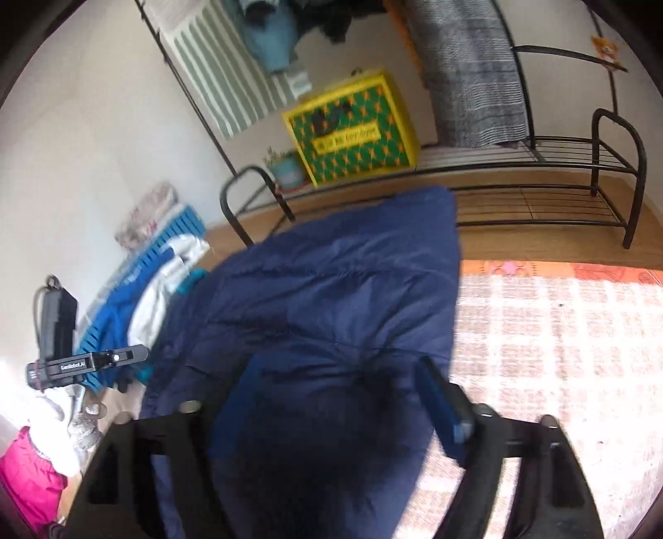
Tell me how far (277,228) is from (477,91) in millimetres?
1071

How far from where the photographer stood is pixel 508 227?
65.0 centimetres

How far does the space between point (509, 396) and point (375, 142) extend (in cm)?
66.1

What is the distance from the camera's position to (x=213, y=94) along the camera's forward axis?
0.651m

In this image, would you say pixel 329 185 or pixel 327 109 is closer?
pixel 327 109

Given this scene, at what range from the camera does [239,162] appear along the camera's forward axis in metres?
1.233

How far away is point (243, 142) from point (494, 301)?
135.9 centimetres

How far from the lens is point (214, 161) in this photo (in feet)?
4.525

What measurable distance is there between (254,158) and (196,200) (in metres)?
0.848

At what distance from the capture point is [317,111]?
0.586m

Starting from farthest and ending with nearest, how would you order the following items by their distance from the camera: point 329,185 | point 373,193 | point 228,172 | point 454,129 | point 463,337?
point 228,172 > point 373,193 > point 329,185 > point 454,129 > point 463,337

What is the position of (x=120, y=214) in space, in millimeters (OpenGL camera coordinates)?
(-2191, 753, -1868)

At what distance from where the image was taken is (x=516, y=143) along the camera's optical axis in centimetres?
42.3

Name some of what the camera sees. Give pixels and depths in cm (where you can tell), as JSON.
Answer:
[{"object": "checked mat", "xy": [559, 353]}, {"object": "black metal rack", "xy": [580, 199]}, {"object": "blue crate", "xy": [124, 314], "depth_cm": 28.9}]

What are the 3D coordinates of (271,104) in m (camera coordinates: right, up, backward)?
(-0.200, 0.591, -0.650)

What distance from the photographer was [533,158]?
0.481m

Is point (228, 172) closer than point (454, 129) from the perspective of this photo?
No

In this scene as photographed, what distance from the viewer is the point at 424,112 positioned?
69.2 centimetres
